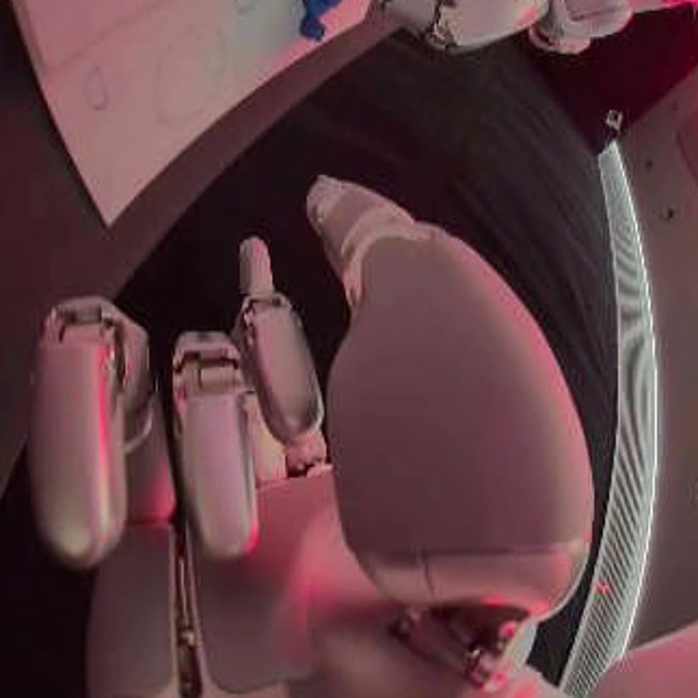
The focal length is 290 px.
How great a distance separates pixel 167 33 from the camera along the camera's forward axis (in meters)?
0.102

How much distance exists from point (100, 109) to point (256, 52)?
144 mm

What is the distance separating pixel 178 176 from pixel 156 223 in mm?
43

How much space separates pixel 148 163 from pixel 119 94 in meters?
0.062

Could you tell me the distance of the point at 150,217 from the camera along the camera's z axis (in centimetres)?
21.2

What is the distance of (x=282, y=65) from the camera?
232mm

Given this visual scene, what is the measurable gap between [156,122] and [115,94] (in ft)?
0.149

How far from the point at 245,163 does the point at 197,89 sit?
0.474 feet

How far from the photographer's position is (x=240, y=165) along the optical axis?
0.972 ft

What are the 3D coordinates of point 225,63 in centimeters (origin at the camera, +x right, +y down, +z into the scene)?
(-9.3, -17.2, 16.3)

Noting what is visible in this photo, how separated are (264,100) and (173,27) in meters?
0.183

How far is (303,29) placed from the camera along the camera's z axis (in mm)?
207

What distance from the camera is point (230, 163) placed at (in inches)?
11.31

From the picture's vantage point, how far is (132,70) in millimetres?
99

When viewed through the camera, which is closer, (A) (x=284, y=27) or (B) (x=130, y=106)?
(B) (x=130, y=106)

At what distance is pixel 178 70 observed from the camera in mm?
129

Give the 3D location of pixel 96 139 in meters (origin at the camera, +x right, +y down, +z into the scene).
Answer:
(-0.141, -0.089, 0.105)

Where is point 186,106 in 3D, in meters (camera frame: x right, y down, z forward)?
(-0.118, -0.139, 0.160)

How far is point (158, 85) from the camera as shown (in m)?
0.123
